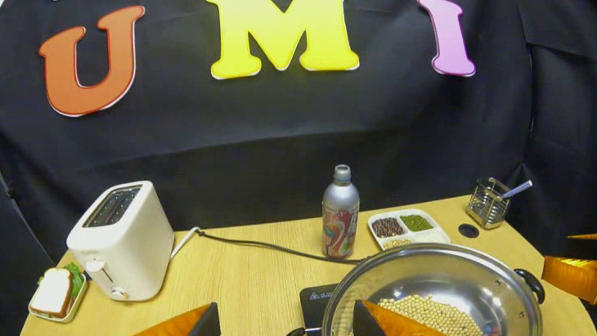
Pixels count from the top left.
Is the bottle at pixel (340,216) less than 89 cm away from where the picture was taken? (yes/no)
yes
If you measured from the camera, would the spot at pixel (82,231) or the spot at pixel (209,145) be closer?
the spot at pixel (82,231)
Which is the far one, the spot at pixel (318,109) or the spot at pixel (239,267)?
the spot at pixel (318,109)
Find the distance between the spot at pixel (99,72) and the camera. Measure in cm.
around 40.8 cm
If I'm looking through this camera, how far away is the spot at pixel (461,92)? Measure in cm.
around 58.6 cm
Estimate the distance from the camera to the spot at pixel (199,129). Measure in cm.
around 52.0 cm
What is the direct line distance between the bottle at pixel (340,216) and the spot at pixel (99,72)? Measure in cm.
around 59.5 cm
